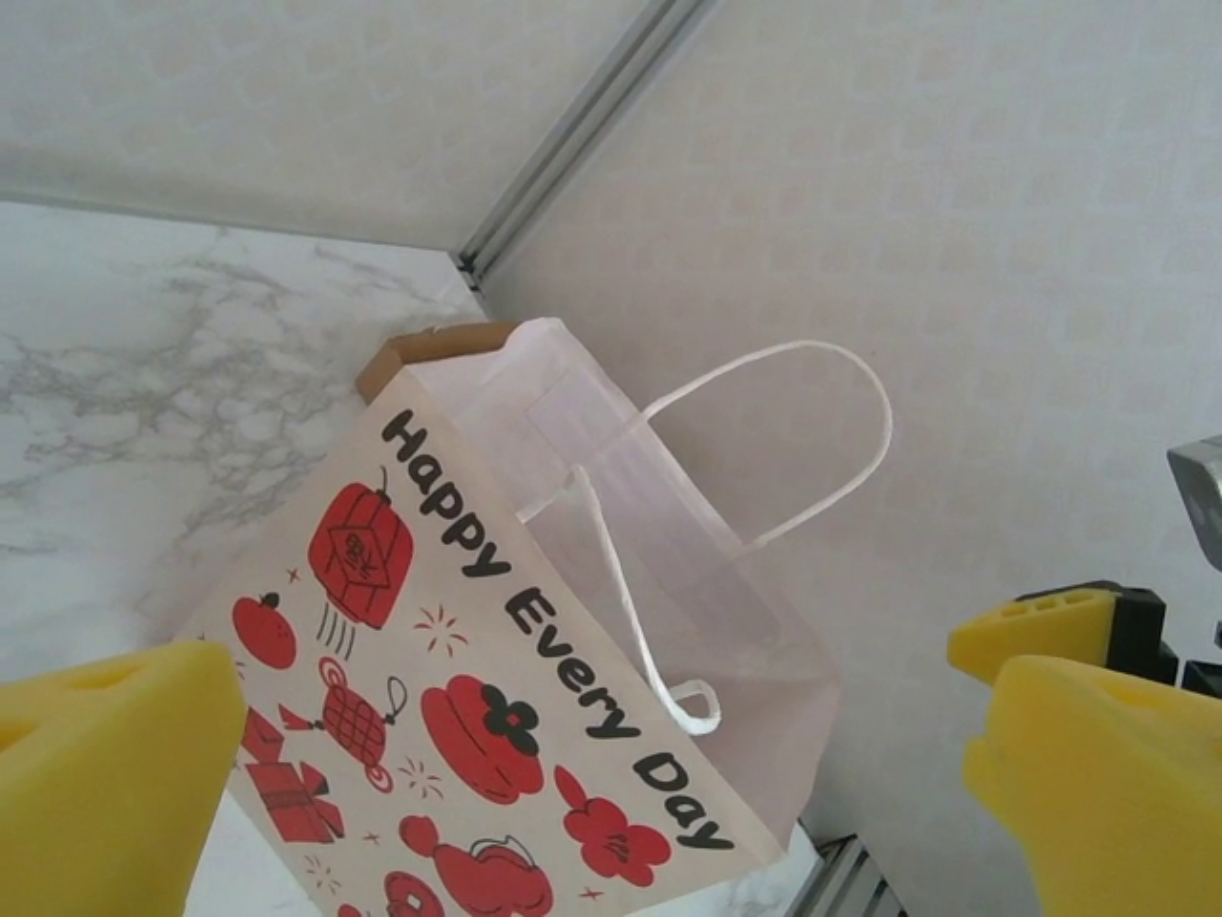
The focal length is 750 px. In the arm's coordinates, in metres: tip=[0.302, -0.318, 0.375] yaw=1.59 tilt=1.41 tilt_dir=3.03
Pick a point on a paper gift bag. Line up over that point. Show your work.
Paper gift bag: pixel (510, 774)
Going straight down, the gripper lands: below the image
Gap right in the image: about 0.091 m
Gap up in the image: about 0.080 m
Image right, in the arm's axes = (cos(yaw), sin(yaw)) = (cos(1.59), sin(1.59)) = (-0.019, 1.000)
Image up, in the arm's axes = (-sin(yaw), cos(yaw)) = (-1.000, -0.019)
Move = gap right * image right + gap up * image up = 0.091 * (-0.019, 1.000) + 0.080 * (-1.000, -0.019) = (-0.082, 0.089) m
Target = tip + move = (0.302, -0.318) + (-0.082, 0.089) = (0.220, -0.229) m
Length of the move = sqrt((-0.082)^2 + 0.089^2) = 0.121 m
Already lined up (within 0.02 m)? 0.121 >= 0.02, so no
